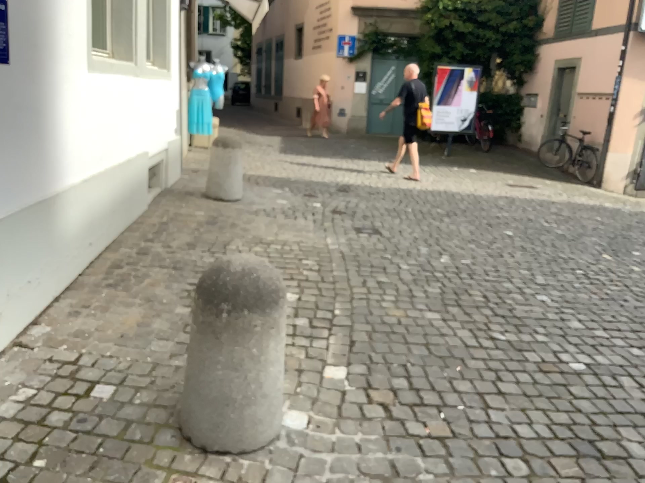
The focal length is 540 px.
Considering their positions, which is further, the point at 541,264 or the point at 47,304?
the point at 541,264

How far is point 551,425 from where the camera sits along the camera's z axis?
7.72 feet

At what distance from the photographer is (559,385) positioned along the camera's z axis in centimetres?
270

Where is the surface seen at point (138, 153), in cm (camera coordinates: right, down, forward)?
(-152, -75, 462)

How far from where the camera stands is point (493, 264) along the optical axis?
456cm

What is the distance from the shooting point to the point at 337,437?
2117 millimetres

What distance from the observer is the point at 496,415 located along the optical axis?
2.39 metres

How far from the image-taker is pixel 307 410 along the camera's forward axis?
2.28m

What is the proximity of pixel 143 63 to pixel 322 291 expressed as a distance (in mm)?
2653

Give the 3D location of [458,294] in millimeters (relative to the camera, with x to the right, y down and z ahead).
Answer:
(983, 366, 3762)

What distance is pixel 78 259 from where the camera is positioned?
3264 millimetres

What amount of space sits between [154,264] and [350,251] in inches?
62.3

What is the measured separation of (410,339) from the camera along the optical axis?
3.01 meters

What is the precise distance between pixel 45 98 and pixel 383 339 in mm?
2167

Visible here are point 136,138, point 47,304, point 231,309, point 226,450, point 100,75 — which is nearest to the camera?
point 231,309

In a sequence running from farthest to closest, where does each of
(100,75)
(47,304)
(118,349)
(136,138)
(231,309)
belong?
(136,138) → (100,75) → (47,304) → (118,349) → (231,309)

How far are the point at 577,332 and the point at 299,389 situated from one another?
1.96 m

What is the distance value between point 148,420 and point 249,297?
2.26ft

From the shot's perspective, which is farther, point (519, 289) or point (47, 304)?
point (519, 289)

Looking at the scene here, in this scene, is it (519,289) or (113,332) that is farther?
(519,289)

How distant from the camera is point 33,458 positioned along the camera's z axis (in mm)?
1832

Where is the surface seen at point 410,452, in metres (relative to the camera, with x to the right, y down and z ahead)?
(0.36, 0.81, 2.07)

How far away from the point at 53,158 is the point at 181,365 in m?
1.32
